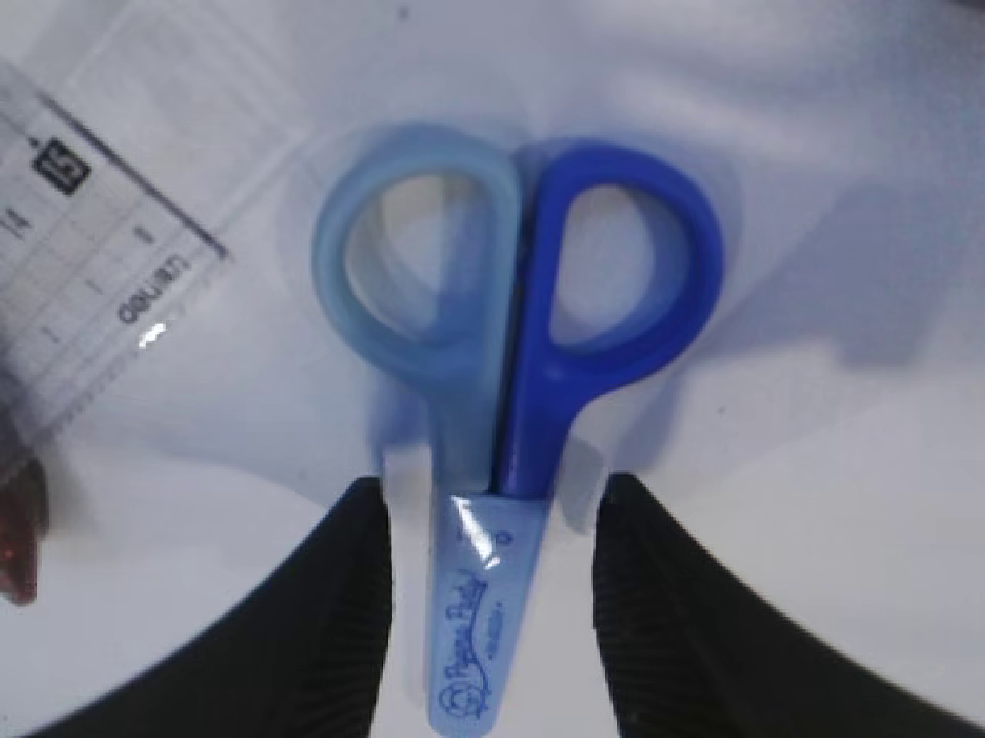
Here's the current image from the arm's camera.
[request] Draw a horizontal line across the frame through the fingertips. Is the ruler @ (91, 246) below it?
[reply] No.
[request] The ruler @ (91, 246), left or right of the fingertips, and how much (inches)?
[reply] Roughly 1.8 inches left for the ruler @ (91, 246).
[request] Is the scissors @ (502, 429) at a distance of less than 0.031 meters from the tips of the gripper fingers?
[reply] Yes.
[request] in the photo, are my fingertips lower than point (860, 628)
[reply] No.
